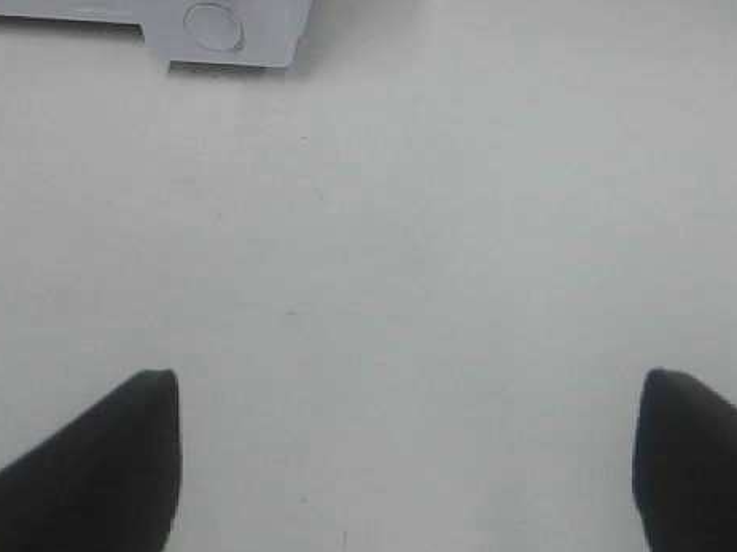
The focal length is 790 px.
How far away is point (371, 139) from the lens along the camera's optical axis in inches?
19.69

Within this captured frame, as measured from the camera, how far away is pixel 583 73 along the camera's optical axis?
1.762ft

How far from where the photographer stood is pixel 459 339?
1.355ft

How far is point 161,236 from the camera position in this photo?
1.498 ft

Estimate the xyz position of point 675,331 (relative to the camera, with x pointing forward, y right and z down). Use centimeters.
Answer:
(41.5, 16.2, 2.9)

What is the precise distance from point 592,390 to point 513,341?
0.046m

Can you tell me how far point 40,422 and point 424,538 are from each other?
18.7cm

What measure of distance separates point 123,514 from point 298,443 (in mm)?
286

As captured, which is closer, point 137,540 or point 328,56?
point 137,540

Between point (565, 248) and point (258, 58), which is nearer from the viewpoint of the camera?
point (565, 248)

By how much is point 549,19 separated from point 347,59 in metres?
0.156

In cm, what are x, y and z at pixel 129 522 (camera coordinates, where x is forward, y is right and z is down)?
(10.3, -2.9, 3.0)

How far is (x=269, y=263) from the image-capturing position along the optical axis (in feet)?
1.457

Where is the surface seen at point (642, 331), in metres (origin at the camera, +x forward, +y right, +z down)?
(0.415, 0.144, 0.029)

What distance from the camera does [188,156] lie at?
49.3 cm

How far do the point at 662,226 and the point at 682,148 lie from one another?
70 millimetres

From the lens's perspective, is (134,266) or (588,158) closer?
(134,266)

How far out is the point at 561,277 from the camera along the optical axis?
17.15 inches

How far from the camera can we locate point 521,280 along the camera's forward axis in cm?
43.4

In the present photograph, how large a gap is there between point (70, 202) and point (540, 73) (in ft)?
1.027

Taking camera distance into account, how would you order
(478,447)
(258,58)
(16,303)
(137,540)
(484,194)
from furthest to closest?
(258,58) > (484,194) > (16,303) > (478,447) > (137,540)

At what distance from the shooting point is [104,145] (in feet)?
1.637

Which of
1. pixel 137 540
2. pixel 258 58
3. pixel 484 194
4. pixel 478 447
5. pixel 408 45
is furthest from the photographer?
pixel 408 45
